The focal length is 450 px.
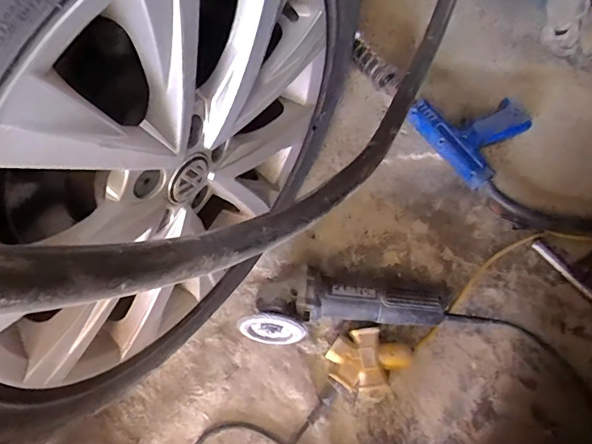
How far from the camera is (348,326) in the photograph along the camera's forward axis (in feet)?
2.18

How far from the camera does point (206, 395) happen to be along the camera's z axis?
638mm

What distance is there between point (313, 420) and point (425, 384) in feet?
0.54

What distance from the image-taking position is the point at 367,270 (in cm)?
70.0

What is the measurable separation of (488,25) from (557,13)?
9.06 inches

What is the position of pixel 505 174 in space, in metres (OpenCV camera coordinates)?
(0.337, -0.076, 0.727)

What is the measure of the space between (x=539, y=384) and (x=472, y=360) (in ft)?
0.31

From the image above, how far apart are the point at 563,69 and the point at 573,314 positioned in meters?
0.39

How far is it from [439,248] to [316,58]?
362 millimetres

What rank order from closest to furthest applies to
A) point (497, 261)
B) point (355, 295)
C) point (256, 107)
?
point (256, 107) < point (355, 295) < point (497, 261)

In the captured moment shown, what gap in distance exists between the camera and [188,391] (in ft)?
2.10

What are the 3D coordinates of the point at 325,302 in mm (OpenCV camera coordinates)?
(40, 112, 628)

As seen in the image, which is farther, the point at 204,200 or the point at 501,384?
the point at 501,384

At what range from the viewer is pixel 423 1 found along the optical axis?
869mm

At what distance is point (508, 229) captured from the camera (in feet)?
2.32

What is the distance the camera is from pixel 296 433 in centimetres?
61.2

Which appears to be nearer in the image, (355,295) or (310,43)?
(310,43)

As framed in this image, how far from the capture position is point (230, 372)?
2.129ft

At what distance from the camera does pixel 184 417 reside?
629 millimetres

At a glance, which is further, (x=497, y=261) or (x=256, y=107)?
(x=497, y=261)

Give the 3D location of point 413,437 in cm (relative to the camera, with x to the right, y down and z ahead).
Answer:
(16.0, 29.2, 61.4)

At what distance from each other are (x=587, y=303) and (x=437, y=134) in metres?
0.33

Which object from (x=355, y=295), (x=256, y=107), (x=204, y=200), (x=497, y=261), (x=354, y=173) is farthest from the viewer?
(x=497, y=261)
